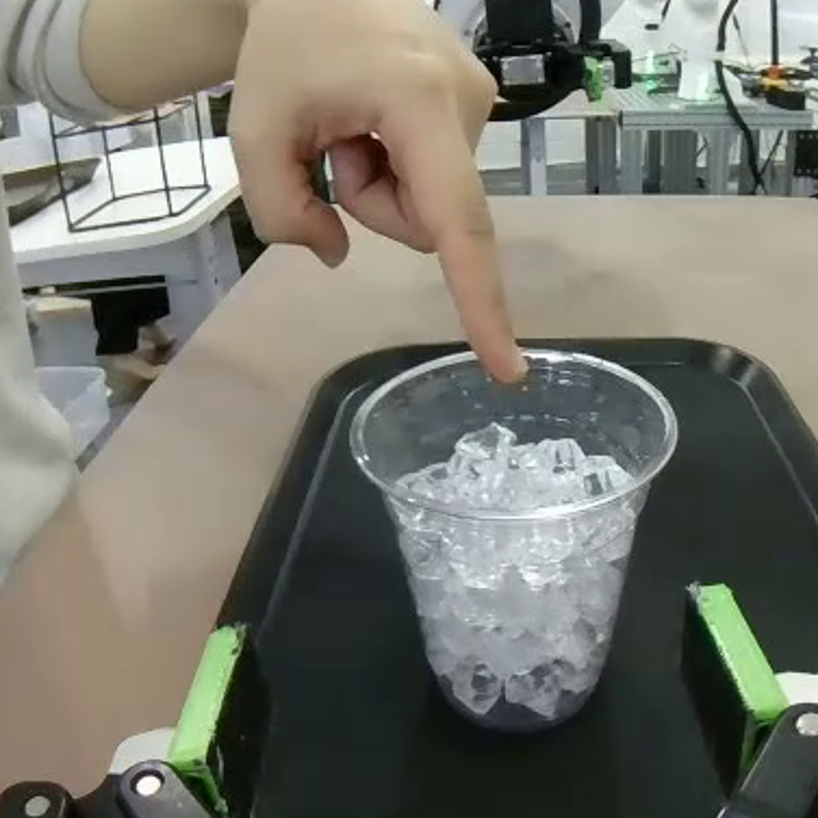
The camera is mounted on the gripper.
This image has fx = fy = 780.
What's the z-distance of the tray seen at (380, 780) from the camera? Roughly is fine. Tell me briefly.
About 9 inches from the camera.
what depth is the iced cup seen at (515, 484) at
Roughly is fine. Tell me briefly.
9 inches, roughly.
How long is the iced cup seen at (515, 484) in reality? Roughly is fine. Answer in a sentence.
That's around 4 inches.
